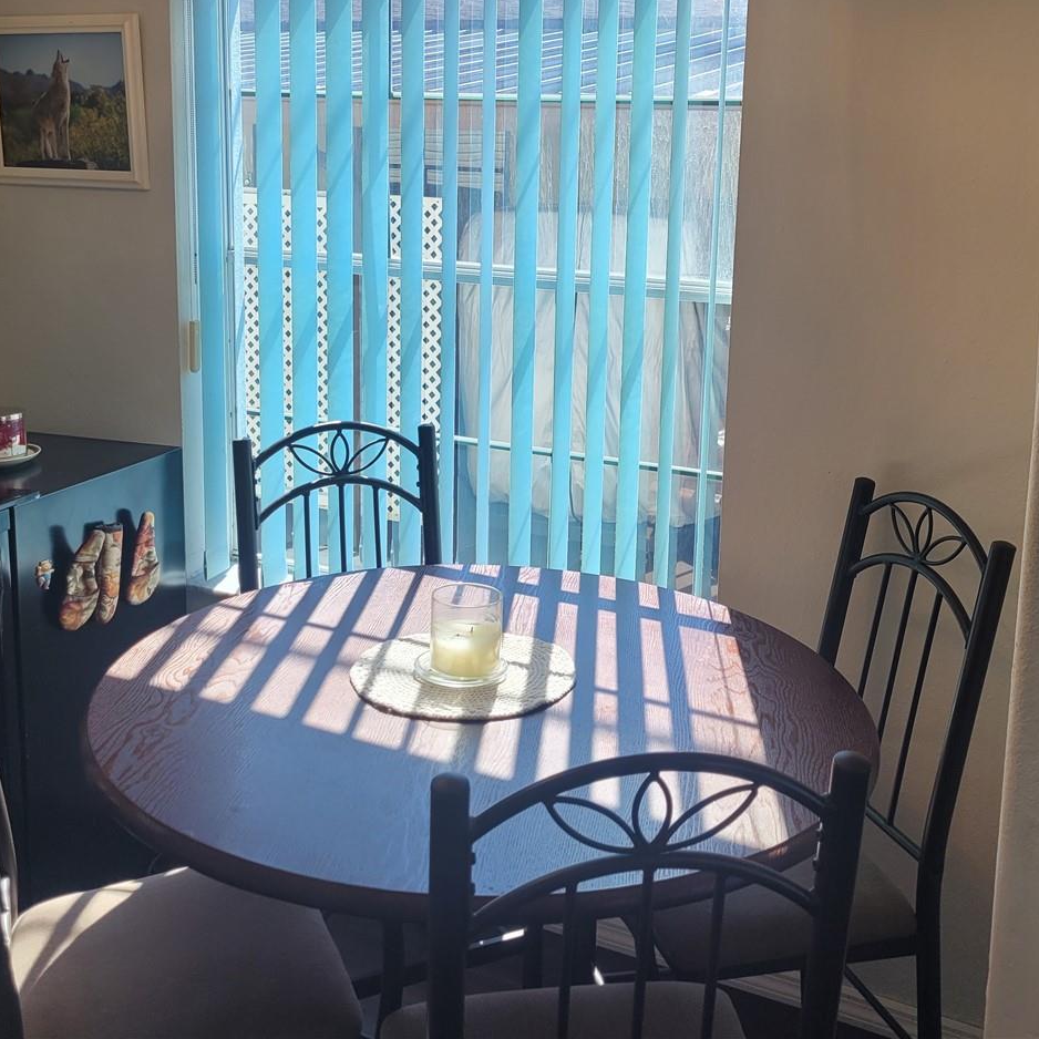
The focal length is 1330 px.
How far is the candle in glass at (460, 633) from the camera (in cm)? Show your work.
Endpoints: (465, 581), (465, 685)
Actual span: about 14.7 cm
Apparent span = 685 - 581 = 104 px
Distance = focal length * actual span / apparent span = 1330 * 14.7 / 104 = 188.0 cm
